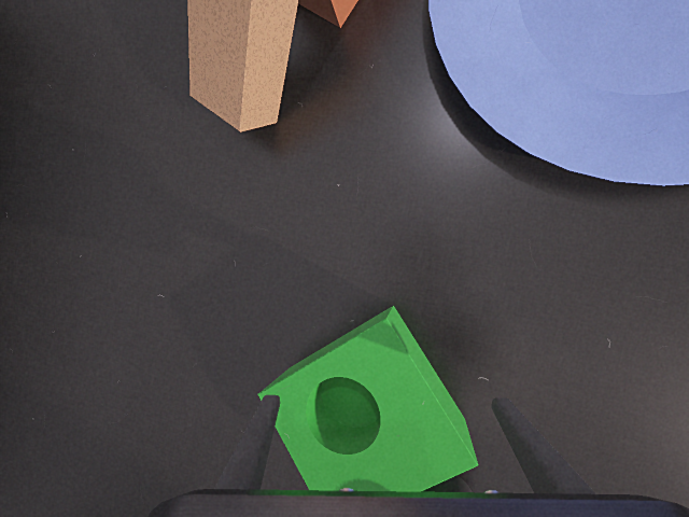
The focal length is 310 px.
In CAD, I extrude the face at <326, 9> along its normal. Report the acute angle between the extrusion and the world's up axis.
90°
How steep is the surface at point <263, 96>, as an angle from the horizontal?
90°
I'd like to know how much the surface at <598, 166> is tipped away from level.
13°
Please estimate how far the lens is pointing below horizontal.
76°
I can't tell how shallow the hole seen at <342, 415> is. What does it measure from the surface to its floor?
2.6 cm
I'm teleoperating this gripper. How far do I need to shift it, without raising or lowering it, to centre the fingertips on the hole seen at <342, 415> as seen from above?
3.3 cm
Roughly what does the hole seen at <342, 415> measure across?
4.0 cm
